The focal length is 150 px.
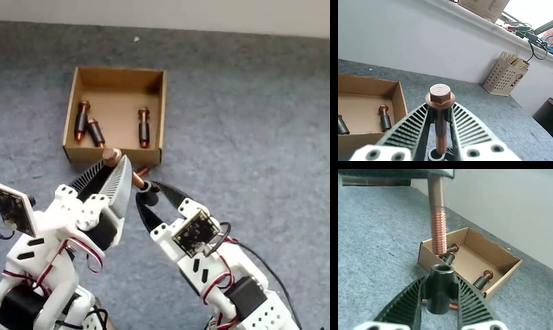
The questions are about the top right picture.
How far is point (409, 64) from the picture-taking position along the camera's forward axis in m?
0.528

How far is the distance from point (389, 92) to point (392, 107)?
0.138ft

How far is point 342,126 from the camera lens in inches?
10.30

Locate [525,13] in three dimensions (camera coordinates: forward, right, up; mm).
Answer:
(1029, 546, 457)

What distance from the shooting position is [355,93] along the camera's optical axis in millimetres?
353

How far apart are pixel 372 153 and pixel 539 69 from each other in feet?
3.106

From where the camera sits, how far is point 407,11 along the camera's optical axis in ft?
1.406

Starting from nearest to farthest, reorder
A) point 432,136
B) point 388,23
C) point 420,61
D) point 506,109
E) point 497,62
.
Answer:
point 432,136 → point 388,23 → point 420,61 → point 506,109 → point 497,62

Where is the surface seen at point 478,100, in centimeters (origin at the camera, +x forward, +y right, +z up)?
(58.8, 13.0, -7.9)

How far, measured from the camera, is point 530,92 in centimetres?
94.0

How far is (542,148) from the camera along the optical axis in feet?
1.651

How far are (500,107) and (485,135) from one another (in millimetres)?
581

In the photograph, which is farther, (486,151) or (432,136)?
(432,136)

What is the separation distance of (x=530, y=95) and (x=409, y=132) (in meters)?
1.038

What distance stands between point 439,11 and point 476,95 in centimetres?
34.4

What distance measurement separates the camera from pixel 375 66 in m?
0.483

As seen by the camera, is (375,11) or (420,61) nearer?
(375,11)

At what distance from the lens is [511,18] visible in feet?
3.516

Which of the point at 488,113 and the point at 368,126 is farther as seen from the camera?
the point at 488,113

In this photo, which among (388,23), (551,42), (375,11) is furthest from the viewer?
(551,42)

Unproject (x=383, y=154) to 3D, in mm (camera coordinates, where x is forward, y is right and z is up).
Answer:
(71, -29, -35)

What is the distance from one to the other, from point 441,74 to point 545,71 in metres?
0.642

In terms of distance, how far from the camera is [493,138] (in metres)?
0.083
